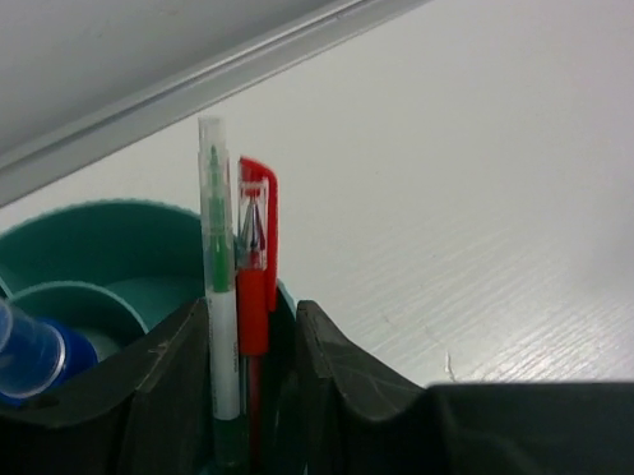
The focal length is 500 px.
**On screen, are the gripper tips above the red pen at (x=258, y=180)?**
No.

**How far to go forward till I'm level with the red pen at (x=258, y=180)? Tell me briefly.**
About 3.5 centimeters, forward only.

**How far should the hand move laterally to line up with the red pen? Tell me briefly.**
Probably 0.3 centimeters right.

